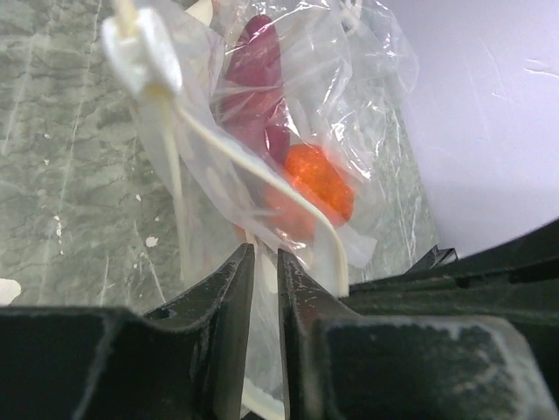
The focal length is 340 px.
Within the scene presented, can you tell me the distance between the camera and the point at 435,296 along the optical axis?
0.116 metres

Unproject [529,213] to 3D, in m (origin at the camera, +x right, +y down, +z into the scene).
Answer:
(0.409, 0.003, 0.550)

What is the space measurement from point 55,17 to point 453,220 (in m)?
0.635

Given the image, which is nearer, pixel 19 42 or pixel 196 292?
pixel 196 292

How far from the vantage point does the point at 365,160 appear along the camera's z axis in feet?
1.453

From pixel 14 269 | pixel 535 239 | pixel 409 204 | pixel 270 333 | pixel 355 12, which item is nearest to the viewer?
pixel 535 239

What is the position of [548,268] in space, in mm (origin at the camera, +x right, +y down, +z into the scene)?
(87, 18, 109)

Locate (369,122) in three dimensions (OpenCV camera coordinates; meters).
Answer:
(0.128, -0.126, 0.483)

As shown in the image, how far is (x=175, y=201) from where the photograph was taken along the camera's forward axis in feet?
0.719

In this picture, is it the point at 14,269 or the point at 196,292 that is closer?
the point at 196,292

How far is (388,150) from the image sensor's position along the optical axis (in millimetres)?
521

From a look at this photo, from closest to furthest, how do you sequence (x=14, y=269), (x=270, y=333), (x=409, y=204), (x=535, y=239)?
1. (x=535, y=239)
2. (x=14, y=269)
3. (x=270, y=333)
4. (x=409, y=204)

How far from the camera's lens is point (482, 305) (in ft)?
0.348

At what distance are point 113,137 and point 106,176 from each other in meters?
0.026

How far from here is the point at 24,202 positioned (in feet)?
0.559

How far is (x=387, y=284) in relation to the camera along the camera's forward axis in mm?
125

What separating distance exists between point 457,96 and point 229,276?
616 millimetres

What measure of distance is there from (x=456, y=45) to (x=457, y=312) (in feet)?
2.002

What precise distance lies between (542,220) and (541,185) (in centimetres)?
5.5

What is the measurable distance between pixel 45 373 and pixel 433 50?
70.1cm

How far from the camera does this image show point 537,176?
1.752ft

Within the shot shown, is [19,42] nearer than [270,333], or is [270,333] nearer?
[19,42]

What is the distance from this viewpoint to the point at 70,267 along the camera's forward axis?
17.9cm
